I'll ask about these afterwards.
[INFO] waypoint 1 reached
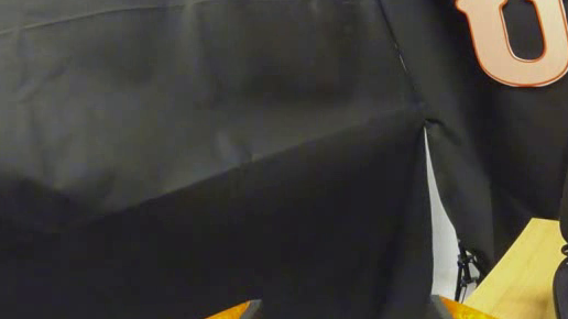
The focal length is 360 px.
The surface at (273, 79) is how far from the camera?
0.781 meters
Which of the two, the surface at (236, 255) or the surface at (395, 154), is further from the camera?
the surface at (395, 154)
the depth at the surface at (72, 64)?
0.522 meters
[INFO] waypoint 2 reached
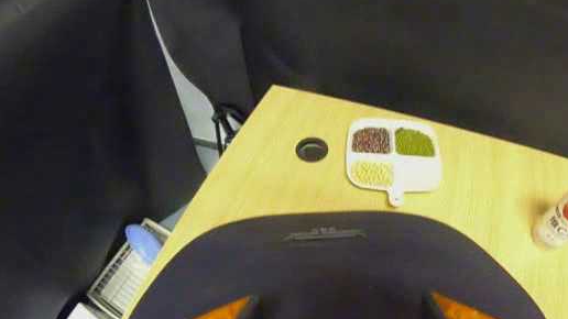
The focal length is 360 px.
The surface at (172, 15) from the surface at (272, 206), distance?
0.687 meters
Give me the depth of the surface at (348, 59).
0.622 meters
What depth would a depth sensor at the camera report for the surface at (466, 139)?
0.587 meters
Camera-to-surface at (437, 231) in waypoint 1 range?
1.251 meters
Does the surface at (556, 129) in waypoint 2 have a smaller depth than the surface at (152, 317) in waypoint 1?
yes
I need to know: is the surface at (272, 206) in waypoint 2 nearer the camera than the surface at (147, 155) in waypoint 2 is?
yes
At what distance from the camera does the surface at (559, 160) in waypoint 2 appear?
0.544 meters
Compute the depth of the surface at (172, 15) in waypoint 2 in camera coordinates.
0.866 meters
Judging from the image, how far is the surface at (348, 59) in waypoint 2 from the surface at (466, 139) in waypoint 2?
0.279 meters
